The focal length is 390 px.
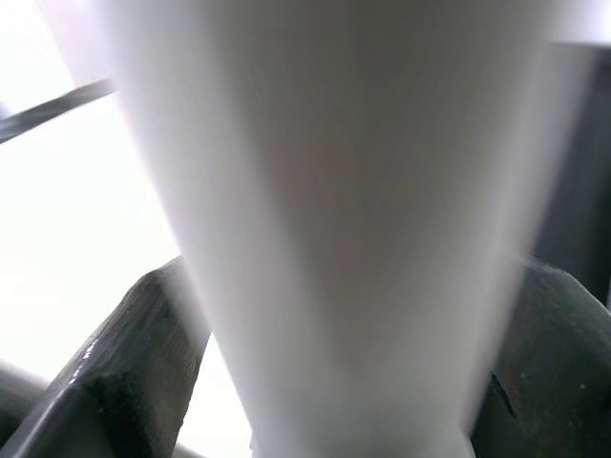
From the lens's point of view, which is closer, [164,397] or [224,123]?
[224,123]

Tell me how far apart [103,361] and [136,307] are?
1.1 cm

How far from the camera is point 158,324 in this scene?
0.216 feet

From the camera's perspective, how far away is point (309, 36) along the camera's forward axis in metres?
0.043

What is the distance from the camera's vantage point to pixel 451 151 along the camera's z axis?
50 mm

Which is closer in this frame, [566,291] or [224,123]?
[224,123]

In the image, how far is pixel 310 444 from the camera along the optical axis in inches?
2.61

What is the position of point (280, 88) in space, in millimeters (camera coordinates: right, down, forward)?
(-3, -16, 45)

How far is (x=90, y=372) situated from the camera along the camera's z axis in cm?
5.6

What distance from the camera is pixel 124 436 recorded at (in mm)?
60

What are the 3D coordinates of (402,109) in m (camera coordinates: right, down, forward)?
(0.011, -0.013, 0.045)

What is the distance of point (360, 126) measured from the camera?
0.047 metres

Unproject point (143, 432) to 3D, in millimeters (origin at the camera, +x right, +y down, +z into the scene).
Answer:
(-26, 34, 62)

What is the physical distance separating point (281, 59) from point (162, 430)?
6.3cm

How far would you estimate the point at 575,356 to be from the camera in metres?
0.062

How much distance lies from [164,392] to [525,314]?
0.067 m

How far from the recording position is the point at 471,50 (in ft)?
0.145

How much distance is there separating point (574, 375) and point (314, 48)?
6.4 centimetres

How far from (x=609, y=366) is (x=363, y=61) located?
0.059 metres

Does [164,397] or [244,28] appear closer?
[244,28]

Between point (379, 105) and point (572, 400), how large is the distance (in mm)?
58
